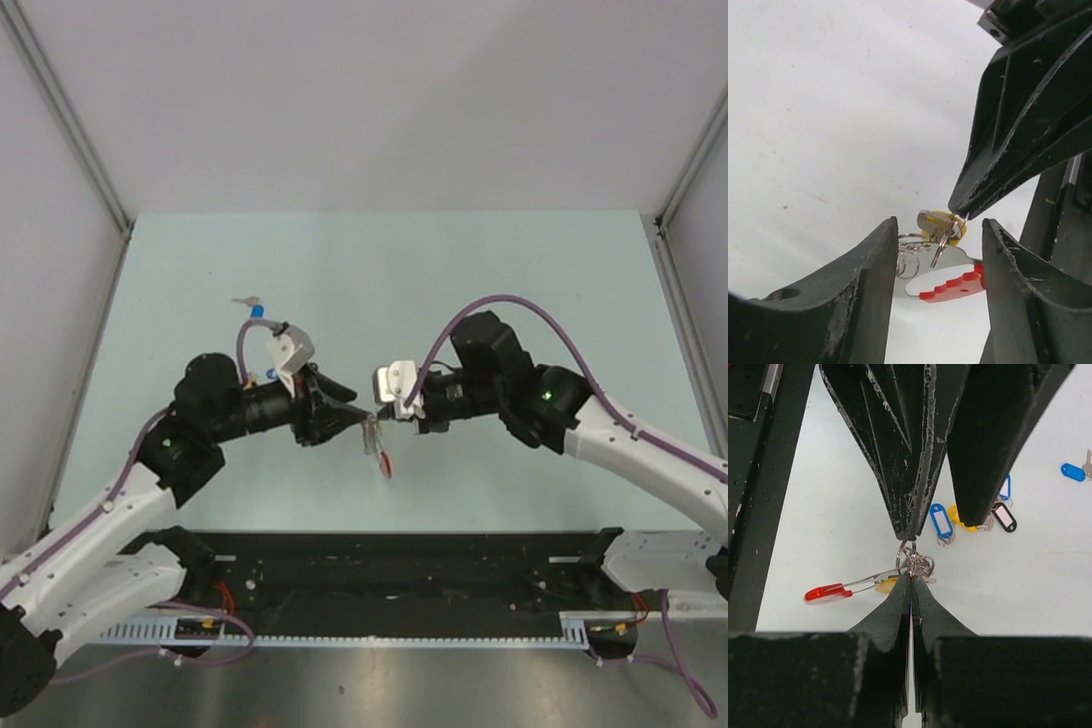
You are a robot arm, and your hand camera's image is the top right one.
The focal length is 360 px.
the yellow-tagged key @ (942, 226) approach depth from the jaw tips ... 2cm.
